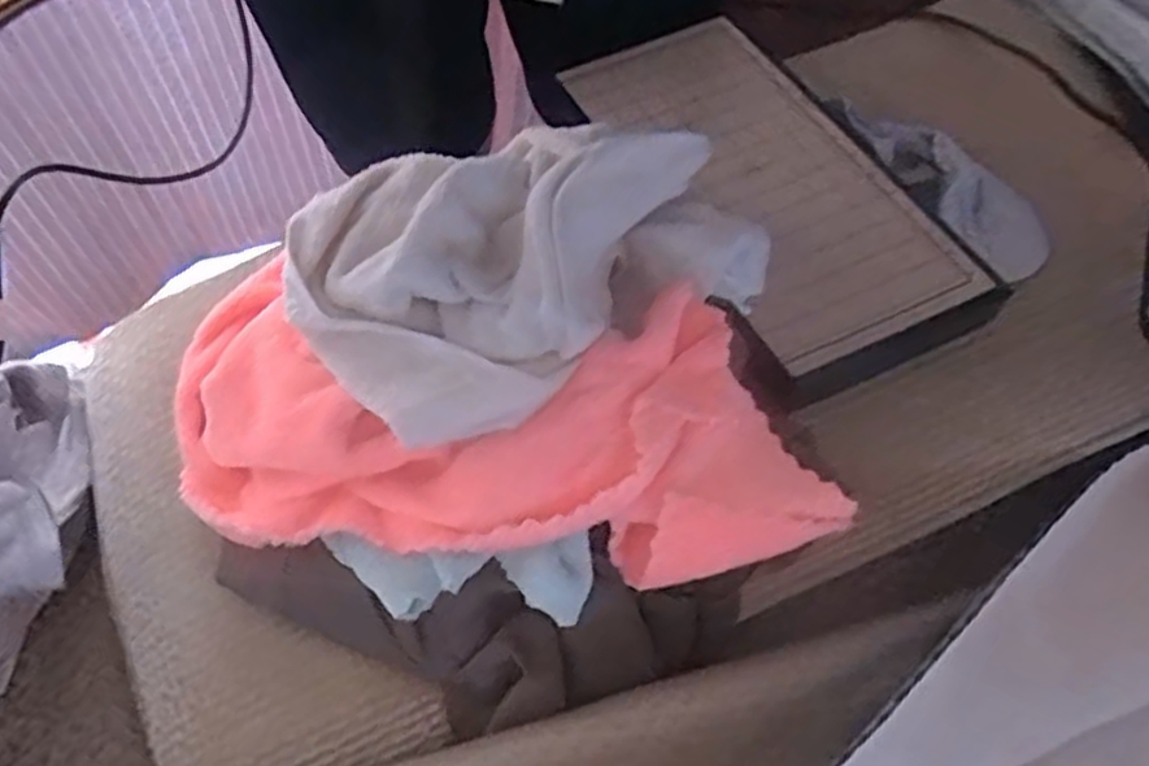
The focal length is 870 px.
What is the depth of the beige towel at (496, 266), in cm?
43.7
